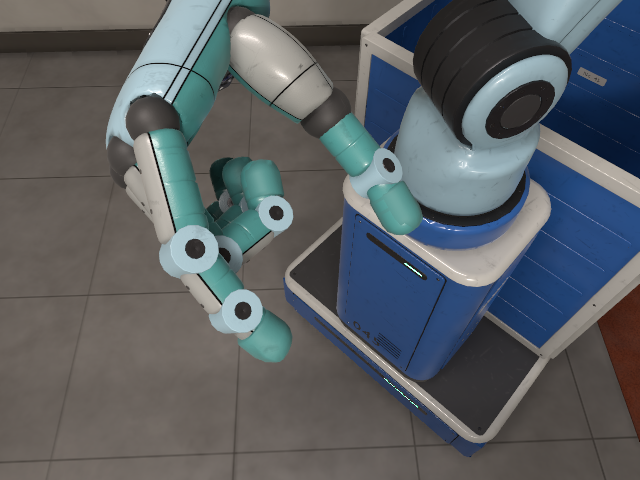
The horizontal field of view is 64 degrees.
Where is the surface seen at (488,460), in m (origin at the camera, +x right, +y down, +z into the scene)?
(0.369, 0.483, 1.118)

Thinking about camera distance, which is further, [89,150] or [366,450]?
[89,150]

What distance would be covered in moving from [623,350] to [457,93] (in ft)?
3.45

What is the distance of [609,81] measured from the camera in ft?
3.51

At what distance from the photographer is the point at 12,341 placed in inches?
49.68

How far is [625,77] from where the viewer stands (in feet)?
3.42

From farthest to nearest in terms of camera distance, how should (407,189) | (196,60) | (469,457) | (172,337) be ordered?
(172,337)
(469,457)
(407,189)
(196,60)

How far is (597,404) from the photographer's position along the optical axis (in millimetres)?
1183

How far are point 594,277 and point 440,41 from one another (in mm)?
504

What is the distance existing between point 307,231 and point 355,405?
495 mm

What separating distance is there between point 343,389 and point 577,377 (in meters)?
0.56

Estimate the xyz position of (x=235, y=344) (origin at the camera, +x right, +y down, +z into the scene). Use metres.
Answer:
(-0.208, 0.258, 1.259)

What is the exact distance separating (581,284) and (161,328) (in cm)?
95.0

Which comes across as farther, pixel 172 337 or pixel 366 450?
pixel 172 337

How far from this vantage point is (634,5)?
947 mm

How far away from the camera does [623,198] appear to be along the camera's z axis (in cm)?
67.9

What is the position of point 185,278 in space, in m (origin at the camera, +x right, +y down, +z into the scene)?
(-0.052, 0.015, 0.196)

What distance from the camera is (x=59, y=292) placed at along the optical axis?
4.377ft

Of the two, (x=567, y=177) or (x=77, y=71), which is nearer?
(x=567, y=177)

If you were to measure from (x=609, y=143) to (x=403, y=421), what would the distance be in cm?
78.6

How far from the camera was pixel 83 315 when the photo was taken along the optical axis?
130.0 centimetres

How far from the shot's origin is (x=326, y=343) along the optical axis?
49.64 inches

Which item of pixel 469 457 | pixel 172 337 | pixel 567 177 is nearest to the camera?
pixel 567 177
